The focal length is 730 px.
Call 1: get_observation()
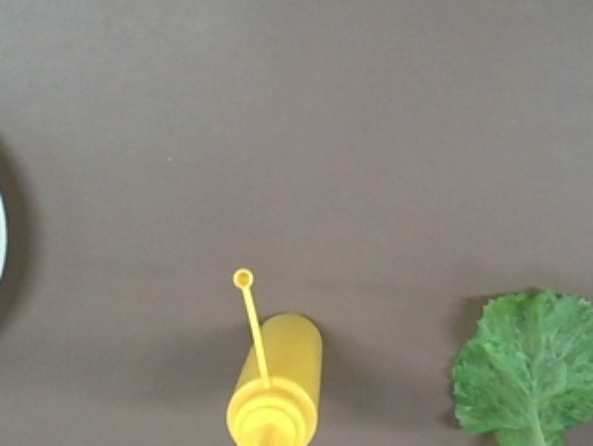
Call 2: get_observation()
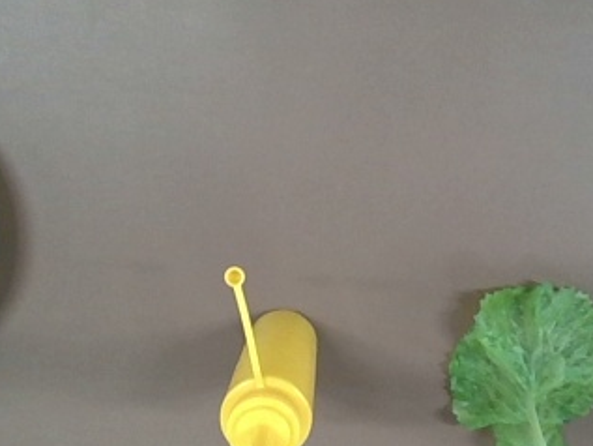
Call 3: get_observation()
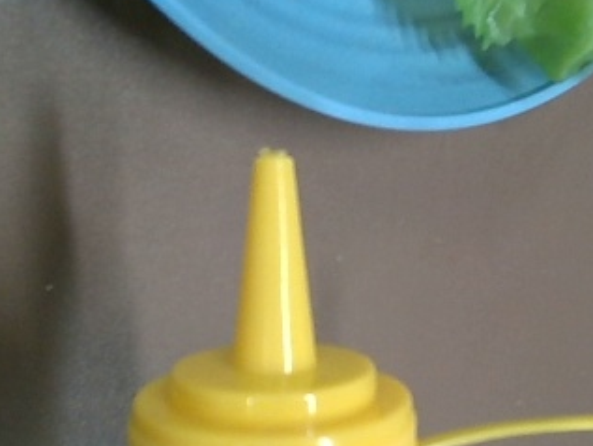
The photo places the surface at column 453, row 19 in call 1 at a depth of 0.48 metres.
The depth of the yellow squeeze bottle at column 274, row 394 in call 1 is 0.37 metres.
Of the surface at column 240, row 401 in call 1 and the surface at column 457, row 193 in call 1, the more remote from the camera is the surface at column 457, row 193 in call 1.
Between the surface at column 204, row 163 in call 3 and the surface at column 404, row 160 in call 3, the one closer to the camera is the surface at column 204, row 163 in call 3.
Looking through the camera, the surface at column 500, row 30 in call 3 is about 0.17 metres away.
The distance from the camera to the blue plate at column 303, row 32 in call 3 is 0.16 metres.
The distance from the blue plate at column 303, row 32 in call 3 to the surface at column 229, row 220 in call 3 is 0.05 metres.
